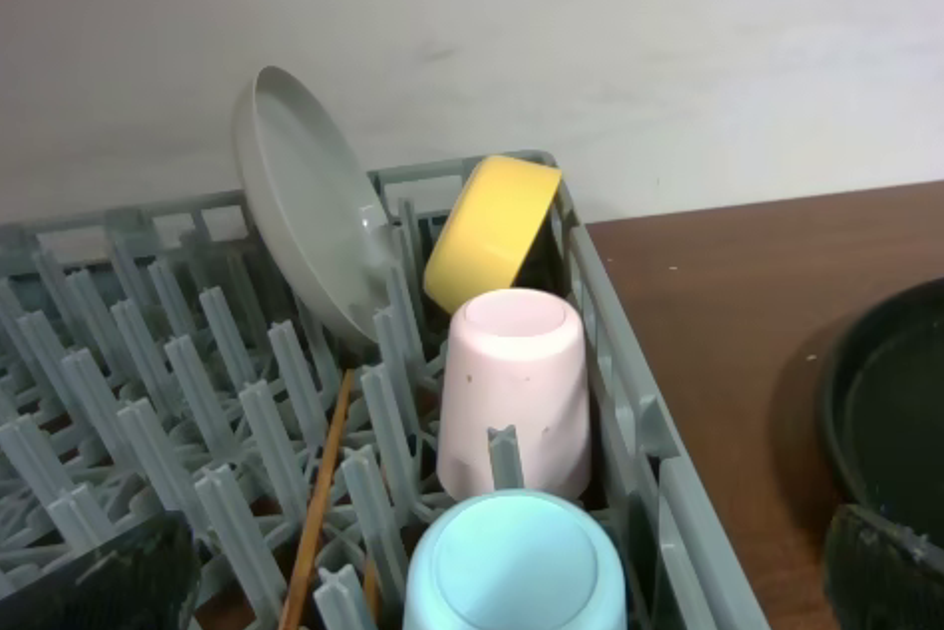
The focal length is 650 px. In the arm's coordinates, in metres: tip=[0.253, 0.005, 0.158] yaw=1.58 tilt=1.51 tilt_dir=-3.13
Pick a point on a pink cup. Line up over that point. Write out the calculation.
Pink cup: at (516, 383)
Going straight down, the gripper lands: below the image
Gap right in the image: about -0.008 m
Gap up in the image: about 0.147 m
Image right, in the arm's axes = (cos(yaw), sin(yaw)) = (cos(1.58), sin(1.58)) = (-0.009, 1.000)
Image up, in the arm's axes = (-sin(yaw), cos(yaw)) = (-1.000, -0.009)
Move = gap right * image right + gap up * image up = -0.008 * (-0.009, 1.000) + 0.147 * (-1.000, -0.009) = (-0.147, -0.009) m
Target = tip + move = (0.253, 0.005) + (-0.147, -0.009) = (0.106, -0.004) m
Length of the move = sqrt((-0.147)^2 + (-0.009)^2) = 0.147 m
Already lined up (within 0.02 m)? 0.147 >= 0.02, so no
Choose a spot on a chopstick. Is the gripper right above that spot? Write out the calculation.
Chopstick: at (307, 549)
Going straight down, the gripper lands: below the image
Gap right in the image: about -0.111 m
Gap up in the image: about 0.133 m
Image right, in the arm's axes = (cos(yaw), sin(yaw)) = (cos(1.58), sin(1.58)) = (-0.009, 1.000)
Image up, in the arm's axes = (-sin(yaw), cos(yaw)) = (-1.000, -0.009)
Move = gap right * image right + gap up * image up = -0.111 * (-0.009, 1.000) + 0.133 * (-1.000, -0.009) = (-0.132, -0.112) m
Target = tip + move = (0.253, 0.005) + (-0.132, -0.112) = (0.121, -0.107) m
Length of the move = sqrt((-0.132)^2 + (-0.112)^2) = 0.173 m
Lined up (within 0.02 m)? 0.173 >= 0.02, so no
